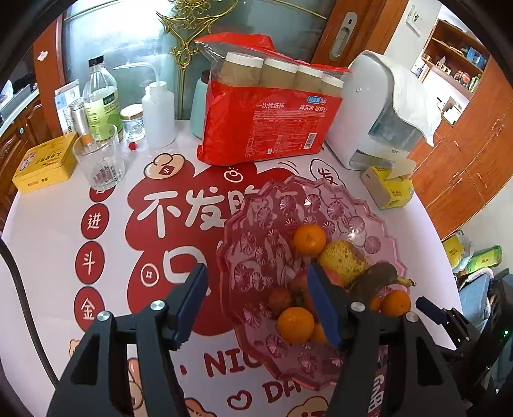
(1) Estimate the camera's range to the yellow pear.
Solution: 23 cm
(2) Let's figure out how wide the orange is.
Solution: 5 cm
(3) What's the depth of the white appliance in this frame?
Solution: 29 cm
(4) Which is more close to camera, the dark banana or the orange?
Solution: The dark banana
